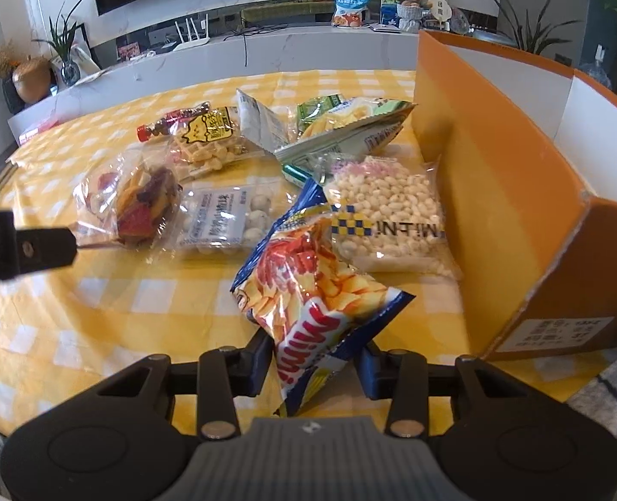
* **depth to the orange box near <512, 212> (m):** 0.120
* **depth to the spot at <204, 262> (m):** 0.217
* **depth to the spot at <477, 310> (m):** 0.155
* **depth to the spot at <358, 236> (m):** 0.181
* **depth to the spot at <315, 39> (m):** 1.348
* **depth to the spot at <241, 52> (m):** 1.395
